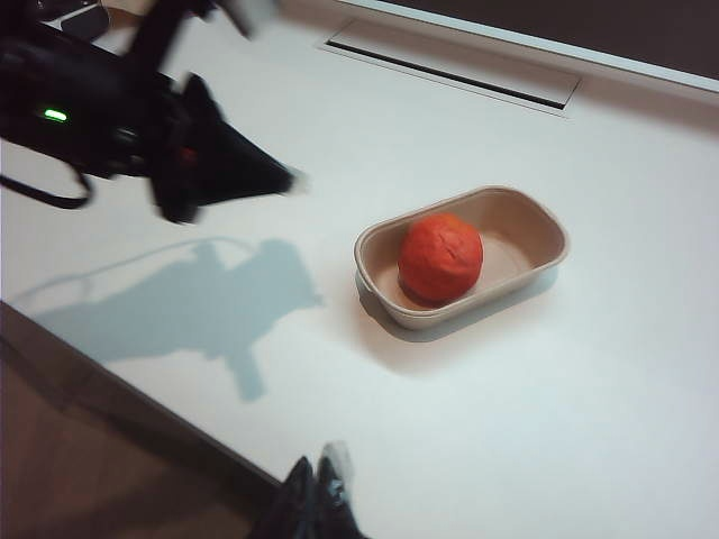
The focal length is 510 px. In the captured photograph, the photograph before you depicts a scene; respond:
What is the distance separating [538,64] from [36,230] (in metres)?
0.68

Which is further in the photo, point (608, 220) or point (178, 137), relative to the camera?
point (608, 220)

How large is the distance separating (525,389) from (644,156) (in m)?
0.36

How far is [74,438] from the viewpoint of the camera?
1.20m

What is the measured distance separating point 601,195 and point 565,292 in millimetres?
150

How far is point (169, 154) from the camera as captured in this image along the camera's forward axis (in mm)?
255

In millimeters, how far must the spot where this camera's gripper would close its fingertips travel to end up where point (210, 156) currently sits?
216

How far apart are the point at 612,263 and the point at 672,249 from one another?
2.58 inches

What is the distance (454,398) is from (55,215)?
0.46 meters

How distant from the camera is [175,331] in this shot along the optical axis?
454mm

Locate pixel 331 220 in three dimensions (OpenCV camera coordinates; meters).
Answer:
(-0.036, -0.050, 0.542)

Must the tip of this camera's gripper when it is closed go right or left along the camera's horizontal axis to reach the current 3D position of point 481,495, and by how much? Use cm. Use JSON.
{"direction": "right", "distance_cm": 9.0}

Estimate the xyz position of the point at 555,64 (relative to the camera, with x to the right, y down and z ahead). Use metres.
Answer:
(0.273, -0.293, 0.739)

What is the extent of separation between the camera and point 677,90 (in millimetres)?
690

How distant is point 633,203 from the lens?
0.55 metres

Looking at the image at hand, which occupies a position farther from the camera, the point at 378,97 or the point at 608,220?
the point at 378,97

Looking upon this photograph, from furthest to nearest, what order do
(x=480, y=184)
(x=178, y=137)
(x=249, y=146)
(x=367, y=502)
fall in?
(x=480, y=184)
(x=367, y=502)
(x=249, y=146)
(x=178, y=137)

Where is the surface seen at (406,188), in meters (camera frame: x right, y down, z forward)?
(0.045, -0.090, 0.574)

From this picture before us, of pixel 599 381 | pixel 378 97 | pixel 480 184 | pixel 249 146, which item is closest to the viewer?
pixel 249 146

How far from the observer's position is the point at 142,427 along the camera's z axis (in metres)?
1.22

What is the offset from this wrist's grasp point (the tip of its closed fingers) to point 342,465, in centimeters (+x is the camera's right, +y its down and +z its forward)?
(-0.9, 10.8, 28.1)

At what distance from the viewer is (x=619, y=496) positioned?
1.180 feet

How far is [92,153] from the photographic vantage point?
246 millimetres

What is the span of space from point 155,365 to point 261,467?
0.13 m

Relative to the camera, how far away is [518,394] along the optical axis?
410mm

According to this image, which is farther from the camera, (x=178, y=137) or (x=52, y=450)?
(x=52, y=450)

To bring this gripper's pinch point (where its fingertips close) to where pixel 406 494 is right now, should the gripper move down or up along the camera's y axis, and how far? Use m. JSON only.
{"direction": "down", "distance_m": 0.123}
